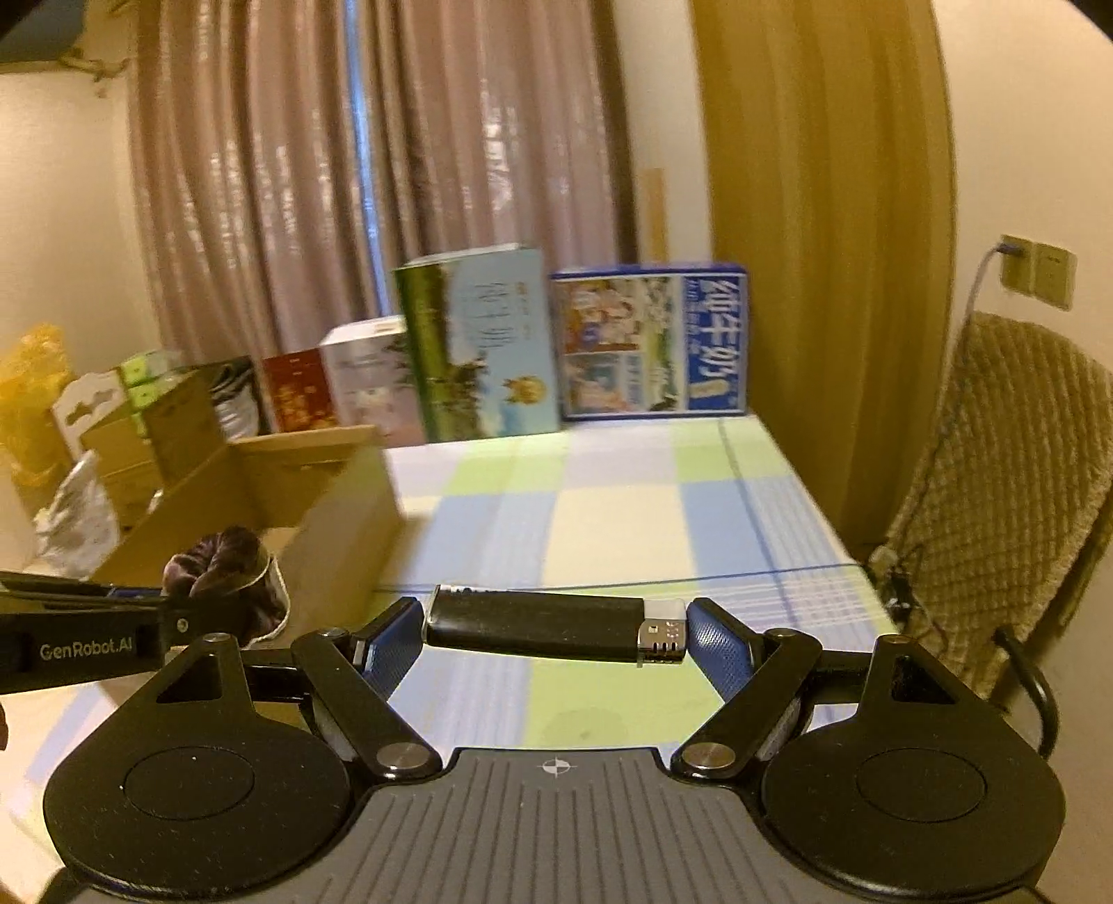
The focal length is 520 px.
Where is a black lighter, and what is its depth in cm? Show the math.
Position in the image: (549, 622)
Opposite edges: (555, 657), (559, 594)
Apparent size = √((559 − 555)² + (657 − 594)²) = 63 px
Real size ≈ 1.8 cm
Distance = focal length × real size / apparent size = 520 × 1.8 / 63 = 14.9 cm
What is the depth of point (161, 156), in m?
1.264
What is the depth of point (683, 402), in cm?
76.5
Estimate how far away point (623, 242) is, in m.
1.486
